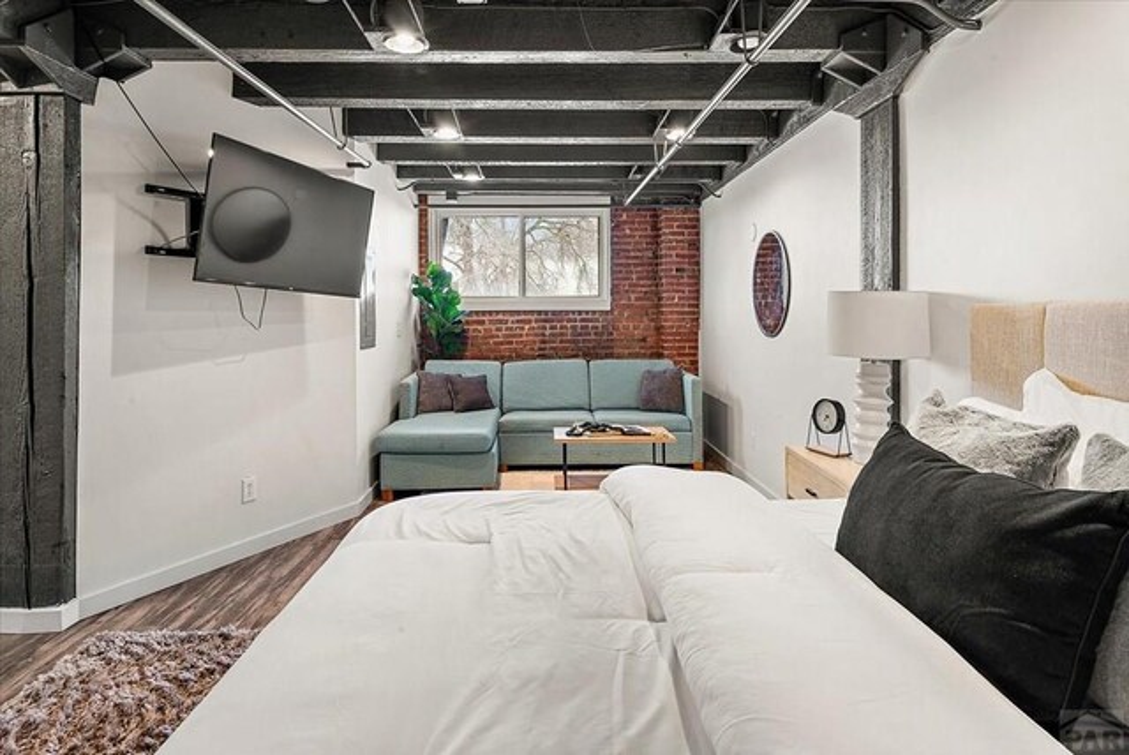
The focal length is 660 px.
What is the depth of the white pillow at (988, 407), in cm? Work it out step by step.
Opposite edges: (960, 400), (1029, 420)
Real span ≈ 20.5 cm
Apparent span = √((1029 - 960)² + (420 - 400)²) = 72 px
Distance from the camera = focal length × real span / apparent span = 660 × 20.5 / 72 = 187.9 cm
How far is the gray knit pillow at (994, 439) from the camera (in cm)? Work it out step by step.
Opposite edges: (912, 419), (1069, 459)
Real span ≈ 35.6 cm
Apparent span = √((1069 - 912)² + (459 - 419)²) = 162 px
Distance from the camera = focal length × real span / apparent span = 660 × 35.6 / 162 = 145.0 cm
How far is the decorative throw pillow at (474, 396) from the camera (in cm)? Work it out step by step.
Opposite edges: (448, 379), (493, 407)
Real span ≈ 45.5 cm
Apparent span = √((493 - 448)² + (407 - 379)²) = 53 px
Distance from the camera = focal length × real span / apparent span = 660 × 45.5 / 53 = 566.6 cm
